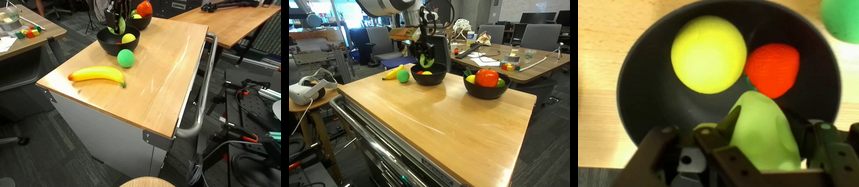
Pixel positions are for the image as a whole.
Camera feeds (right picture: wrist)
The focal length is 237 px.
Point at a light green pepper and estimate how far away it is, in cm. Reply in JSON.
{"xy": [763, 135], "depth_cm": 12.2}
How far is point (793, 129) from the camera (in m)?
0.13
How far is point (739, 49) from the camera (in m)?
0.18
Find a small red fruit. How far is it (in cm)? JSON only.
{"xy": [773, 70], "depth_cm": 19.0}
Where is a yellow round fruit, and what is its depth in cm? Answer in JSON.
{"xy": [709, 55], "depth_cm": 16.6}
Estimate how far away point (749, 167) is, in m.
0.09
